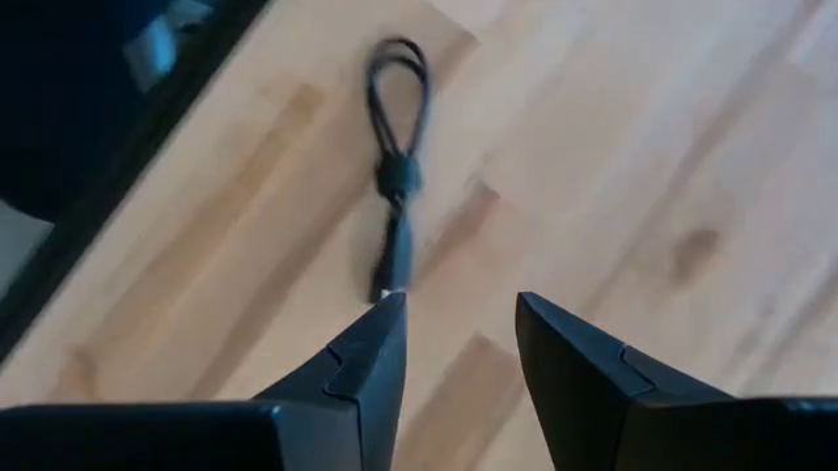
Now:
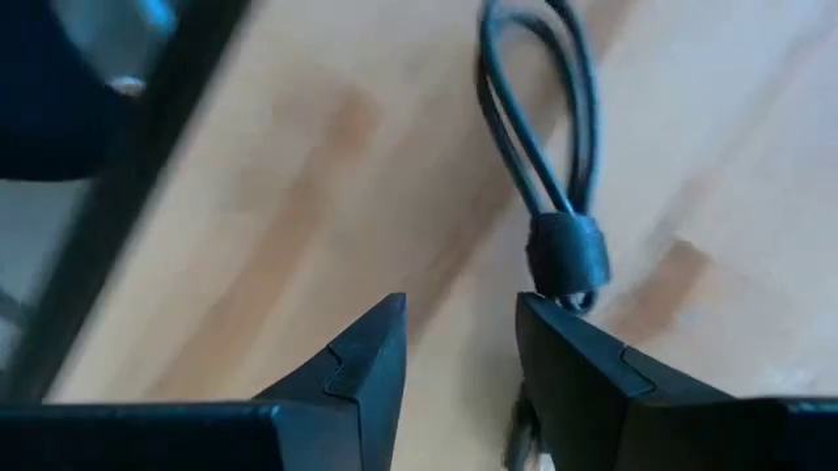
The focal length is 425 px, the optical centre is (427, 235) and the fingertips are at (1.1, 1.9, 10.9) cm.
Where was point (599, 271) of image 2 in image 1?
[414, 179]
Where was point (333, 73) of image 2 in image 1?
[294, 71]
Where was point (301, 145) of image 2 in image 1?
[266, 119]
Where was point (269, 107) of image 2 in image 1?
[249, 95]
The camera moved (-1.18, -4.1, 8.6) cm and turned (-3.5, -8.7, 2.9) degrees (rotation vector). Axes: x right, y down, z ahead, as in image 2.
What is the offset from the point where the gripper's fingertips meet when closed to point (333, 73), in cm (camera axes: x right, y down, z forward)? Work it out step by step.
In image 1: (294, 71)
Lens distortion: small, but the point shifts too little to triangulate reliably
Estimated depth ≈ 12.0 cm
Right of the camera = (x - centre x) · depth / focal length = (333 - 427) · 12.0 / 425 = -2.7 cm
Down from the camera = (y - centre y) · depth / focal length = (73 - 235) · 12.0 / 425 = -4.6 cm
Offset = (right, down, depth) - fingertips = (-2.7, -4.6, 12.0) - (1.1, 1.9, 10.9) = (-3.8, -6.5, 1.1) cm
Would closing now pinch that exact spot? no
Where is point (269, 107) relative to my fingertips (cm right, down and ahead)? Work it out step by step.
In image 1: (249, 95)
Lens distortion: small
With the camera's turn undone = (249, 95) rotated by (3.5, 8.7, -2.9) degrees = (311, 81)
Disparity in x = 311 - 269 = 42 px
Pixels from centre = 311 - 427 = -116 px
Depth = (focal length · move right - pixels from centre · move ahead) / disparity = (425 · (-1.18) - (-116) · 8.6) / 42 = (-501.5 - (-997.6)) / 42 = 496.1 / 42 = 11.8 cm
Right of the camera = (x - centre x) · depth / focal length = (269 - 427) · 11.8 / 425 = -4.4 cm
Down from the camera = (y - centre y) · depth / focal length = (107 - 235) · 11.8 / 425 = -3.6 cm
Offset = (right, down, depth) - fingertips = (-4.4, -3.6, 11.8) - (1.1, 1.9, 10.9) = (-5.5, -5.5, 0.9) cm
Would closing now pinch that exact spot? no
